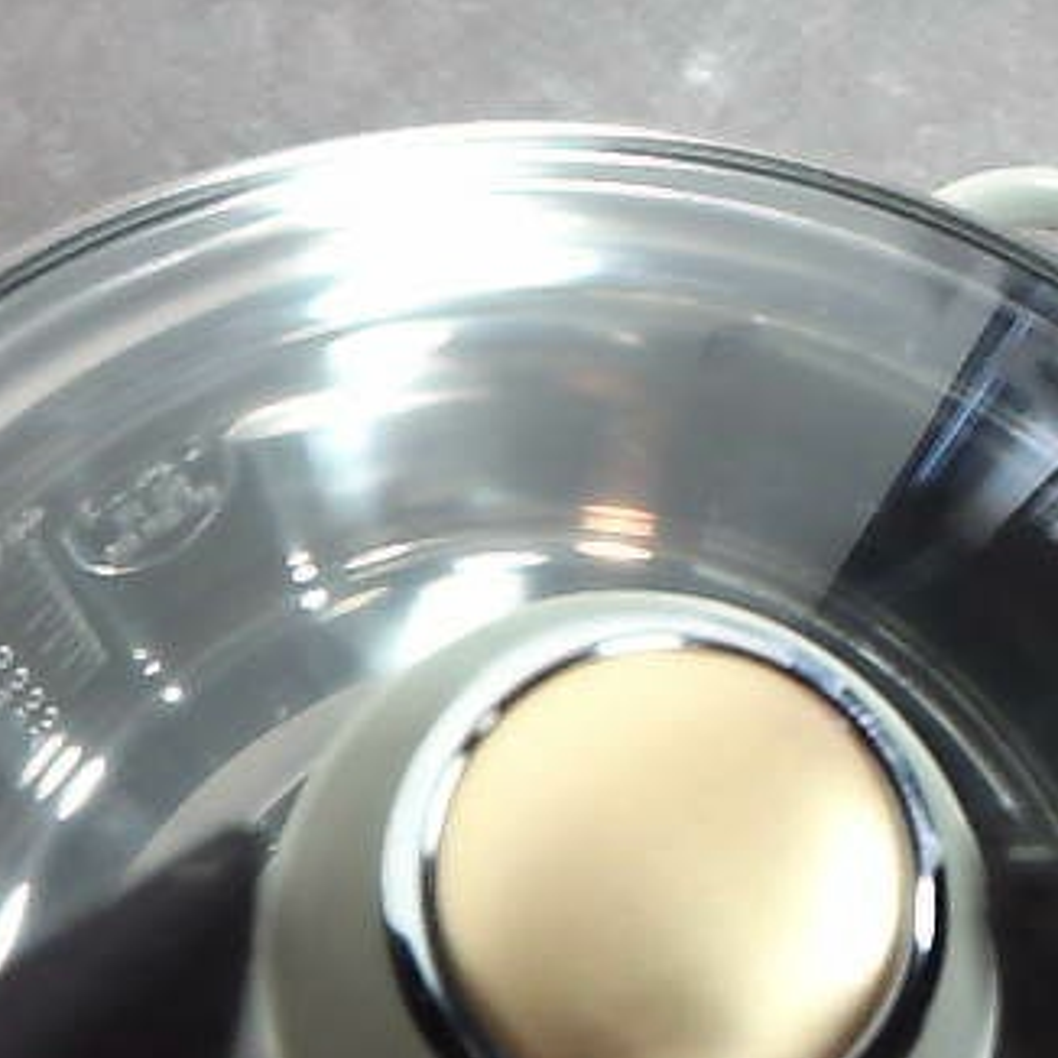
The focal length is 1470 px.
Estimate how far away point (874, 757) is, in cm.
12.5
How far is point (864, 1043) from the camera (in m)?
0.12
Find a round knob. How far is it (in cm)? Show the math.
Pixel: (676, 871)
Opposite edges: (436, 889), (913, 889)
Span in pixels = 913 - 436 = 477 px
Actual span ≈ 3.9 cm
Depth = focal length * actual span / span in pixels = 1470 * 3.9 / 477 = 12.0 cm
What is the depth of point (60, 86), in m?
0.38
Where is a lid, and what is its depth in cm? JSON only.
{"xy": [115, 550], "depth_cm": 21.2}
